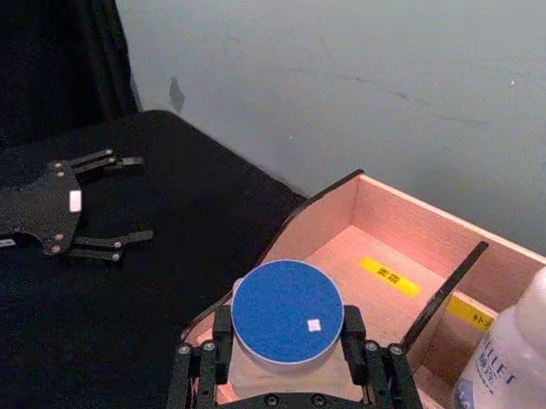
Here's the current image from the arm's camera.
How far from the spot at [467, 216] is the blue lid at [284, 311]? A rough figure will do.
approx 261 mm
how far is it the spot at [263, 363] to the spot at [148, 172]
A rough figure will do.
I get 490 mm.
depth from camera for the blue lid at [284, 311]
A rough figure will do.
It's about 143 mm away.
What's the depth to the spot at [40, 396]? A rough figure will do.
Somewhere near 296 mm.
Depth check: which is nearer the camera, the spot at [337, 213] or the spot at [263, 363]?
I'd say the spot at [263, 363].
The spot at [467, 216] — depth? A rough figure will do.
Around 334 mm.
